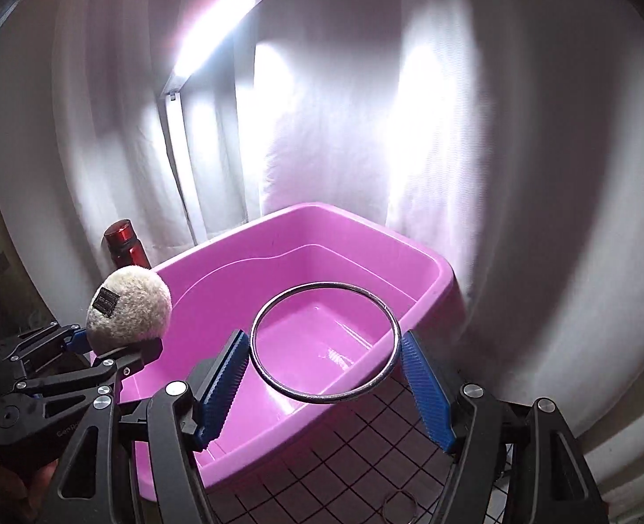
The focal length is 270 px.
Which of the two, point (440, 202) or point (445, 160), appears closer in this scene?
point (445, 160)

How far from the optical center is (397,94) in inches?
10.73

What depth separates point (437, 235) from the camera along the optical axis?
0.275 metres

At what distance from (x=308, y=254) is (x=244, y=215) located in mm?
281

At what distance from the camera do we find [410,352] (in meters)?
0.103

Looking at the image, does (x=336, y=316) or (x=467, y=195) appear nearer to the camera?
(x=467, y=195)

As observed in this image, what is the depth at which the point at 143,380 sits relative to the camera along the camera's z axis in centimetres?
25.8

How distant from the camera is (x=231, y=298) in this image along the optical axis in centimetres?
37.1

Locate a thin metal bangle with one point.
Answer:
(325, 344)

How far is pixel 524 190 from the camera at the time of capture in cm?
19.7

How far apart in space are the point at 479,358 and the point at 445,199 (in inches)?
9.27

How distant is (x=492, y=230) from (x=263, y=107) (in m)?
0.299

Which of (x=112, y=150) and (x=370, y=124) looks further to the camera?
(x=112, y=150)

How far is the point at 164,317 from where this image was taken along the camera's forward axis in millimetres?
156

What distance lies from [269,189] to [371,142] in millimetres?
155

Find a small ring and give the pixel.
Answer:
[400, 510]

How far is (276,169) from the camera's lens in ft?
1.153

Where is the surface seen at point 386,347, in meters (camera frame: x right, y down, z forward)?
(0.048, 0.063, 0.191)

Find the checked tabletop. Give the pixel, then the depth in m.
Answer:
[354,474], 0.251 m

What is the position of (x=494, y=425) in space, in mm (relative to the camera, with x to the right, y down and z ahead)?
(46, 43, 51)
